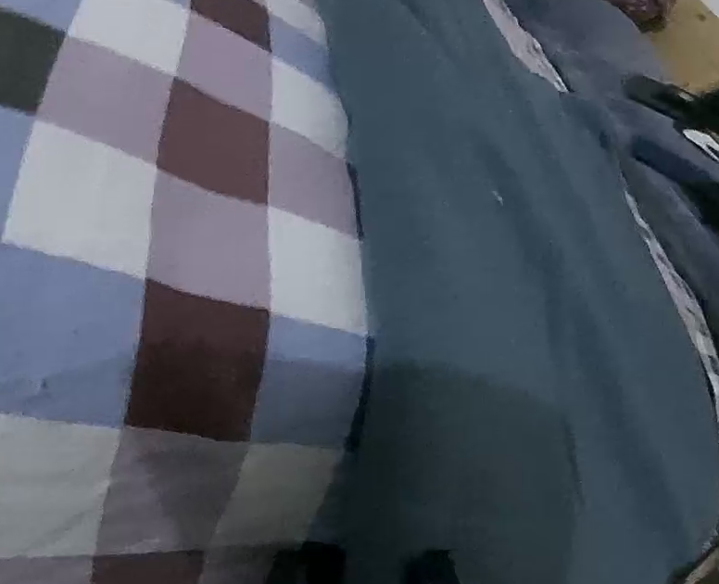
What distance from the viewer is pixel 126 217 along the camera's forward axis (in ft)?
0.30

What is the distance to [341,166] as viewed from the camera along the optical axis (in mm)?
139

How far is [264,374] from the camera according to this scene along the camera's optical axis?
10.3 cm

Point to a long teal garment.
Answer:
[509, 299]

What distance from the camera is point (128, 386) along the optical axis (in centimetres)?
8.5

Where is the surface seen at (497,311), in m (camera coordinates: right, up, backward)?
(0.035, -0.004, -0.143)

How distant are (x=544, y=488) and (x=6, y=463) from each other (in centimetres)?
12.9

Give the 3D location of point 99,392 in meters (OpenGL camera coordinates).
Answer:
(-0.040, -0.014, -0.081)

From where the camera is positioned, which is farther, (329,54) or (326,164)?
(329,54)

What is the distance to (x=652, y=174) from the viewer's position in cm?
69.8

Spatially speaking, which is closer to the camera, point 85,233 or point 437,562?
point 85,233

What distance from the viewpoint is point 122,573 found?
0.08 metres

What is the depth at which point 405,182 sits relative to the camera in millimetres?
140

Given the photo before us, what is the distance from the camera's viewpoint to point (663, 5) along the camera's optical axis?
3.311 feet

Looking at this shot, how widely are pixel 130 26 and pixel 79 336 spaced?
7.0 cm

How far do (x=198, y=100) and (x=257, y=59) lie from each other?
1.09 inches

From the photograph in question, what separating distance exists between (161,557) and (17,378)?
1.63 inches
